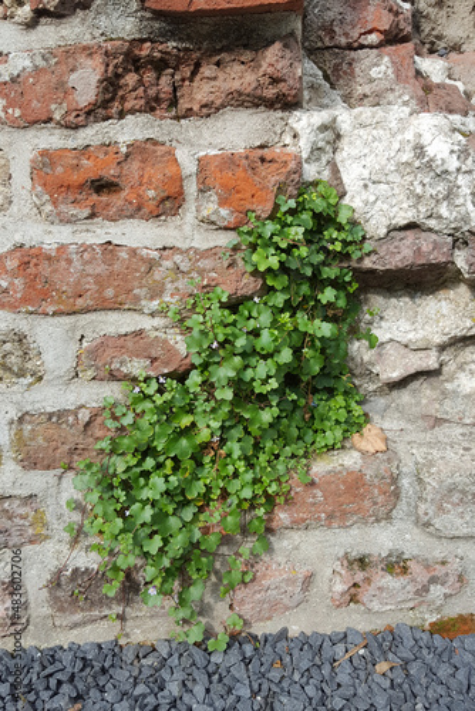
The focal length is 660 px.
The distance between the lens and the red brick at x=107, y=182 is 58 cm.
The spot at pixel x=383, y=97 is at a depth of 62 cm.
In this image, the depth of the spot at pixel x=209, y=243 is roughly 59 cm.
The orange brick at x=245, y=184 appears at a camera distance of 58 cm.
